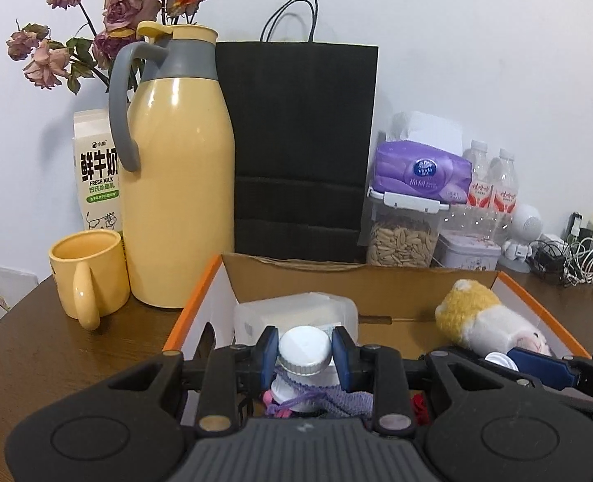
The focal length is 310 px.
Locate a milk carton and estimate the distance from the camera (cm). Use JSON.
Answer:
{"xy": [96, 172], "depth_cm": 35.7}

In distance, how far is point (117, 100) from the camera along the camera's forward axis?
0.702ft

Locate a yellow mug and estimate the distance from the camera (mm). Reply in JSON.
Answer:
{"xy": [88, 271], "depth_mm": 255}

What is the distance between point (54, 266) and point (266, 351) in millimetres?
291

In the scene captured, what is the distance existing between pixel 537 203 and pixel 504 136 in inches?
6.88

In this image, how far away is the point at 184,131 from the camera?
272 mm

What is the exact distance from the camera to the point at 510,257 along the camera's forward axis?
0.517 meters

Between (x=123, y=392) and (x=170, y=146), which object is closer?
(x=123, y=392)

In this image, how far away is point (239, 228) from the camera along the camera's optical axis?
446mm

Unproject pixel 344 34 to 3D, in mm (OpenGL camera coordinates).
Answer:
(77, 352, -433)

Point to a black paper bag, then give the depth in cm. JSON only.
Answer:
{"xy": [300, 147], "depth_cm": 40.6}

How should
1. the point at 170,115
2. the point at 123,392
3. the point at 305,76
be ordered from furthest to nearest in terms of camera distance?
the point at 305,76, the point at 170,115, the point at 123,392

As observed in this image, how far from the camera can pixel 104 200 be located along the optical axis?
37.6cm

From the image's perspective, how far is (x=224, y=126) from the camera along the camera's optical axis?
311 millimetres

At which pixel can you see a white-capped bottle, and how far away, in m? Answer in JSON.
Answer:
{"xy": [304, 341], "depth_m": 0.140}

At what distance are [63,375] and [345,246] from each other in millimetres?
390

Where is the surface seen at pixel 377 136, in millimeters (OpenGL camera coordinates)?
(137, 179, -490)

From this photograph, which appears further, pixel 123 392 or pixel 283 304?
pixel 283 304

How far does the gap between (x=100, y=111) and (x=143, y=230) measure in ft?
0.763

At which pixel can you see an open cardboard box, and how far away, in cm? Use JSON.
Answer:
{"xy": [193, 304], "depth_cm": 21.5}

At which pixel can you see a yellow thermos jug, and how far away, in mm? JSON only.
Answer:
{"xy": [177, 180], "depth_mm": 282}

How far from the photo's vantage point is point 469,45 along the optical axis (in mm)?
416

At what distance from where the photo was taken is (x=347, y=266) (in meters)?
0.307
